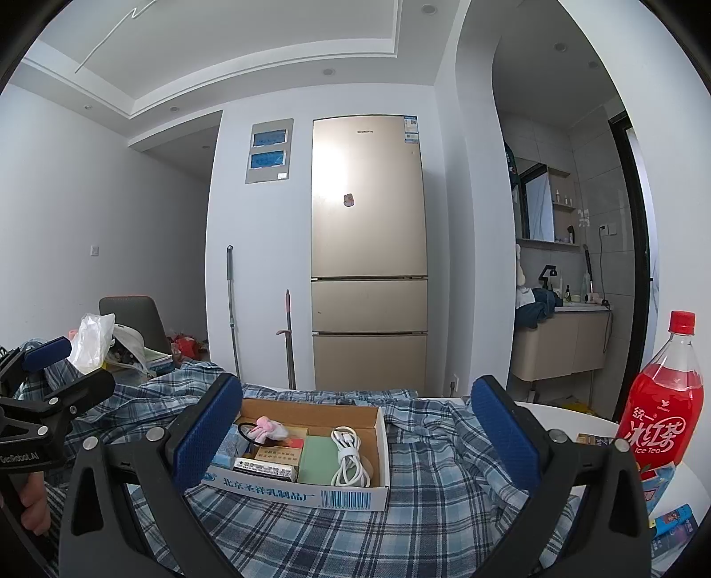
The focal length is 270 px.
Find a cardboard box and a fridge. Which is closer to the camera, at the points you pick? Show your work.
Cardboard box: at (319, 418), depth ≈ 39.3 cm
Fridge: at (369, 247), depth ≈ 118.5 cm
Depths: 39.3 < 118.5
Closer to the camera: cardboard box
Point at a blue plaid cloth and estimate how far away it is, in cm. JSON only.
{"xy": [453, 502], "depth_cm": 21.5}
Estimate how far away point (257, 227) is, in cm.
173.0
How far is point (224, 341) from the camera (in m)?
1.798
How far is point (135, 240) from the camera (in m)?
2.178
